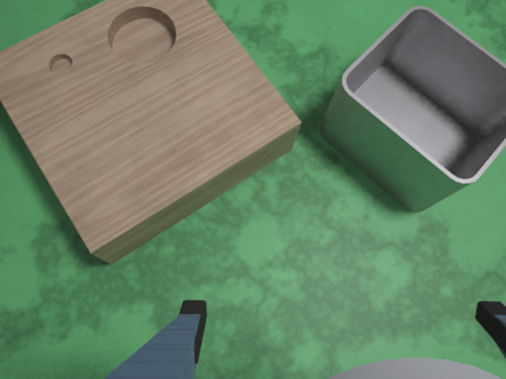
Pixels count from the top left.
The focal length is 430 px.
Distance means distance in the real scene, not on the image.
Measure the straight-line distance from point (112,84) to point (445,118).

27.6 cm

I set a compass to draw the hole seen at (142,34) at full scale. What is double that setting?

5.1 cm

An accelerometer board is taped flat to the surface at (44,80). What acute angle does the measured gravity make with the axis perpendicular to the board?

0 deg

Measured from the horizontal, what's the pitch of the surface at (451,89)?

90 deg

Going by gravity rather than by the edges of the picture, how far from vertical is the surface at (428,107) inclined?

90 deg

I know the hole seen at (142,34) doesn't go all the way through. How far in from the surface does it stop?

1.4 cm

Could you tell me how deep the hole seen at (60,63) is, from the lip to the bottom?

0.6 cm

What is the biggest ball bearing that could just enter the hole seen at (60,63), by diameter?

1.7 cm

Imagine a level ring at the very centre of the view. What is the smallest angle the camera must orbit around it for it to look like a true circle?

18 deg

